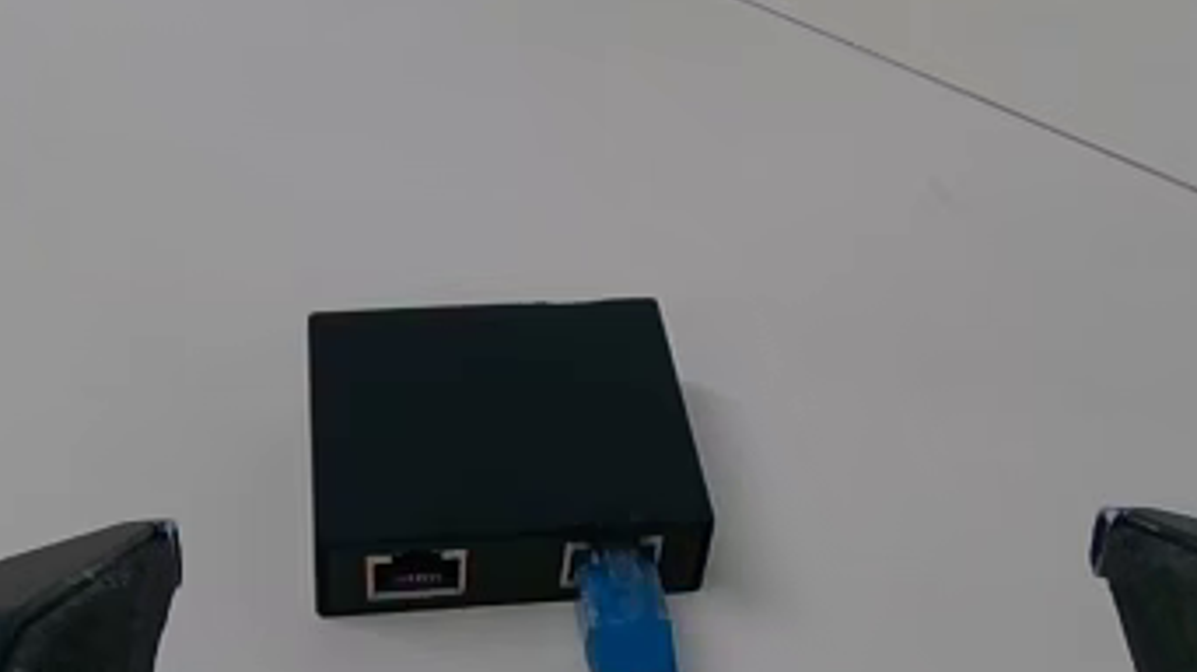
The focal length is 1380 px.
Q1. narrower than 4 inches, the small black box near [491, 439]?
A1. Yes

